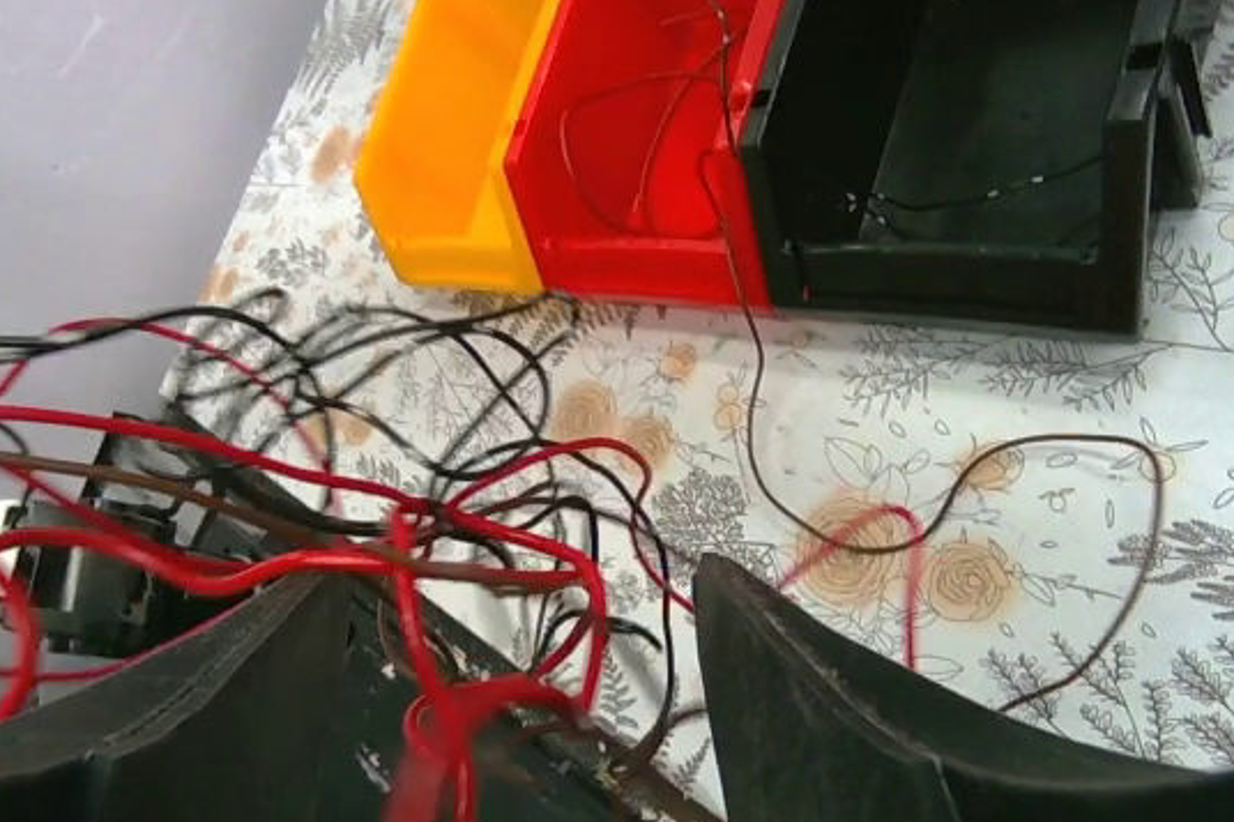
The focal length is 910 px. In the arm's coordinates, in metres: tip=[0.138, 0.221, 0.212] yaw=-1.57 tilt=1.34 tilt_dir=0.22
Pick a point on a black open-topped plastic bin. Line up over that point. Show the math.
Black open-topped plastic bin: at (974, 123)
Spot straight below the gripper: (946, 696)
Gap right in the image ≈ 0.046 m
Gap up in the image ≈ 0.201 m
Image right, in the arm's axes = (cos(yaw), sin(yaw)) = (cos(-1.57), sin(-1.57)) = (0.001, -1.000)
Image up, in the arm's axes = (-sin(yaw), cos(yaw)) = (1.000, 0.001)
Move = gap right · image right + gap up · image up = 0.046 · (0.001, -1.000) + 0.201 · (1.000, 0.001) = (0.201, -0.046) m
Goal = tip + move = (0.138, 0.221) + (0.201, -0.046) = (0.339, 0.175) m
Distance to move = √(0.201² + (-0.046)²) = 0.206 m
Lined up before moving (within 0.02 m)? 0.206 ≥ 0.02, so no
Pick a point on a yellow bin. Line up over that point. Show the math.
Yellow bin: at (427, 176)
Spot straight below the gripper: (946, 696)
Gap right in the image ≈ -0.214 m
Gap up in the image ≈ 0.292 m
Image right, in the arm's axes = (cos(yaw), sin(yaw)) = (cos(-1.57), sin(-1.57)) = (0.001, -1.000)
Image up, in the arm's axes = (-sin(yaw), cos(yaw)) = (1.000, 0.001)
Move = gap right · image right + gap up · image up = -0.214 · (0.001, -1.000) + 0.292 · (1.000, 0.001) = (0.292, 0.214) m
Goal = tip + move = (0.138, 0.221) + (0.292, 0.214) = (0.430, 0.435) m
Distance to move = √(0.292² + 0.214²) = 0.362 m
Lined up before moving (within 0.02 m)? 0.362 ≥ 0.02, so no
